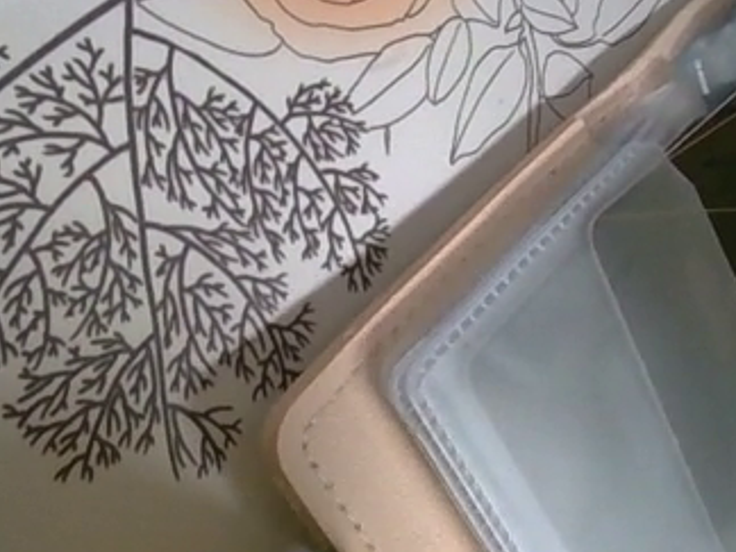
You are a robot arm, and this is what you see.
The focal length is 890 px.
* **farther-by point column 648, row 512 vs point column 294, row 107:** 23 millimetres.
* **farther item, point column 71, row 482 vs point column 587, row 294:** Point column 587, row 294.
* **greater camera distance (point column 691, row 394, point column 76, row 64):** Point column 691, row 394.
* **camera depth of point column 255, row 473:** 93 millimetres.
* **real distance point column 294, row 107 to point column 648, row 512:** 70 millimetres.
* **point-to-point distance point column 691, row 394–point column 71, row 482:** 82 millimetres.
